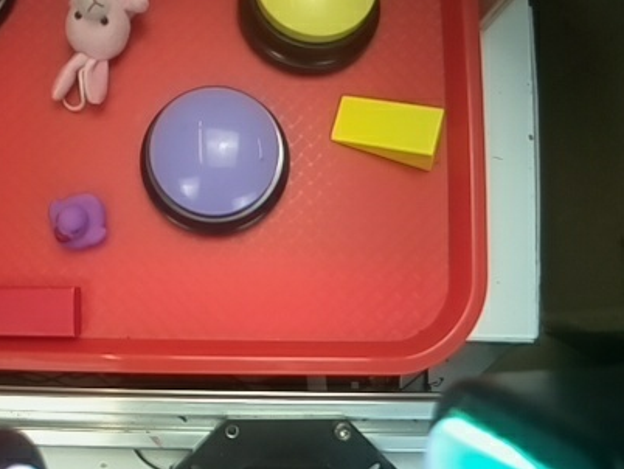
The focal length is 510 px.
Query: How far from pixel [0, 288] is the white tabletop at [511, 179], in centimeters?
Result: About 31.8 centimeters.
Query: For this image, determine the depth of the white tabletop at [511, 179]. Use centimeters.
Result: About 34.6 centimeters.
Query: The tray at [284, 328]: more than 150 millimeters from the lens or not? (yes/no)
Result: Yes.
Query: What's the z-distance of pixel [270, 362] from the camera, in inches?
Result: About 11.2 inches.
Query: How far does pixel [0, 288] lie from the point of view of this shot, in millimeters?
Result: About 262 millimeters.
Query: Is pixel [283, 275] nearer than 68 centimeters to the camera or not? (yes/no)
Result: Yes.
